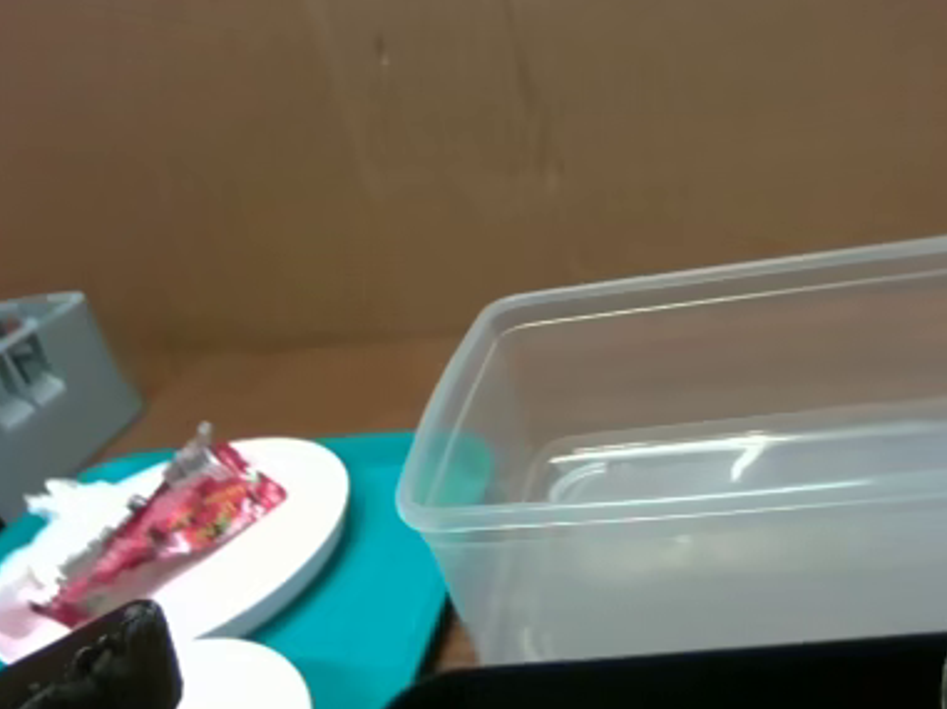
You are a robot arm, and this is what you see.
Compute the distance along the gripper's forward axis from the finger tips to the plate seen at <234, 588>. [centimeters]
Around 24.9 centimeters.
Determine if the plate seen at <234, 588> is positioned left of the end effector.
Yes.
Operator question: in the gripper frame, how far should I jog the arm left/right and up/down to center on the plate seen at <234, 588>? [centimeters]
Left by 16.6 centimeters and down by 20.9 centimeters.
